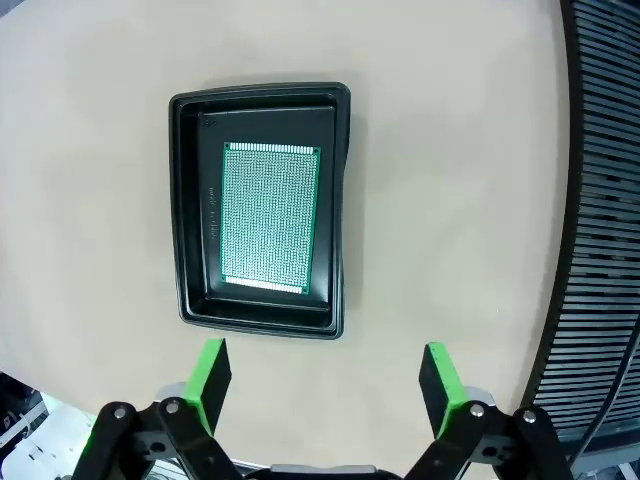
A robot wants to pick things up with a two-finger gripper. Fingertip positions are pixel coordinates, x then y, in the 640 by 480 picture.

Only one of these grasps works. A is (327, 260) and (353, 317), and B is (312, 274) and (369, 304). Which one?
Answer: B

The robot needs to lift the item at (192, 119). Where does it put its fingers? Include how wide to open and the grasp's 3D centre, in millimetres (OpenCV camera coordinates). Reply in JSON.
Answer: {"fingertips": [[308, 205], [376, 191]], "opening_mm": 52, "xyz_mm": [18, -39, 266]}

